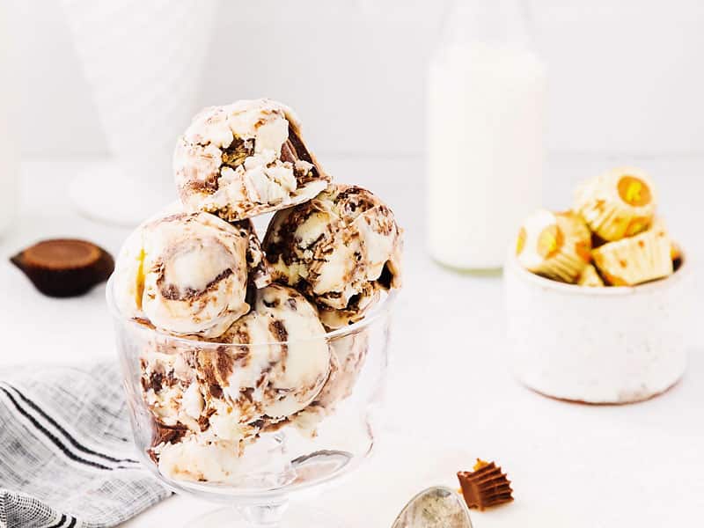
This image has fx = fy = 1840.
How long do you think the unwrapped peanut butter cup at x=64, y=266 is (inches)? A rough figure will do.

2 in

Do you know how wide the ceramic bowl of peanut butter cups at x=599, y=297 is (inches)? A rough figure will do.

3 in

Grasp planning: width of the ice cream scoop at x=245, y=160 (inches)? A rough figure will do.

2 in

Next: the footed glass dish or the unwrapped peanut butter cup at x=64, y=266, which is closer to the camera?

the footed glass dish

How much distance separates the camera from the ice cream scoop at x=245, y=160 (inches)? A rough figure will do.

24 in

